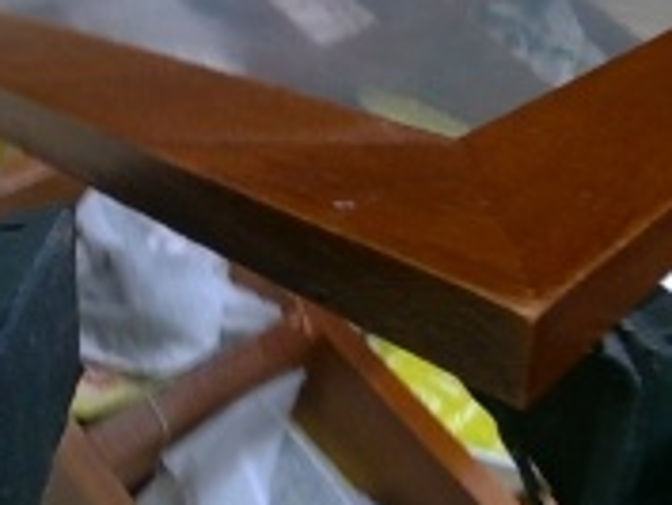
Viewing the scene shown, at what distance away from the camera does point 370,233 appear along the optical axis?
2.89 inches

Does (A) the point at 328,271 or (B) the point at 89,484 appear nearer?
(A) the point at 328,271

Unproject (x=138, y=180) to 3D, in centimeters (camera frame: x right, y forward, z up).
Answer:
(-2.2, 8.9, 0.8)

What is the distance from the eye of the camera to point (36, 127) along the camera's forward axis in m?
0.100

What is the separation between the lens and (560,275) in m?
0.069

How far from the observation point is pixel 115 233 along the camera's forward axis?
0.177 m

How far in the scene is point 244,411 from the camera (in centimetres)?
16.7

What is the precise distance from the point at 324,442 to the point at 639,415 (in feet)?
0.376

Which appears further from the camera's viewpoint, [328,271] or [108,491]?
[108,491]

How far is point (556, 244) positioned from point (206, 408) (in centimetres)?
10.1

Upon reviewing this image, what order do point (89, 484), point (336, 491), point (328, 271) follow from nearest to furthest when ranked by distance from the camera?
1. point (328, 271)
2. point (89, 484)
3. point (336, 491)

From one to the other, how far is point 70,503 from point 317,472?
51 millimetres

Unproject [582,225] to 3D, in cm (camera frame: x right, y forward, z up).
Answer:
(2.1, 7.6, 0.2)

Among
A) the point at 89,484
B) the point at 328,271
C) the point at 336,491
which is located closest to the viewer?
the point at 328,271

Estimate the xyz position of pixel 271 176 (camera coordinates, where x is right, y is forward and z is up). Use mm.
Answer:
(-7, 81, 8)

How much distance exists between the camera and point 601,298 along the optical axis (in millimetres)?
74

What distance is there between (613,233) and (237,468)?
0.109 metres

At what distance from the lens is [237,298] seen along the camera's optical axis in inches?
7.03

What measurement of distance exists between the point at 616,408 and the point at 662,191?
2.1 cm

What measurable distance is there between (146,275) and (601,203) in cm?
10.9

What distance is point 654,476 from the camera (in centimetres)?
7.8

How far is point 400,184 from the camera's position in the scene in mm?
82
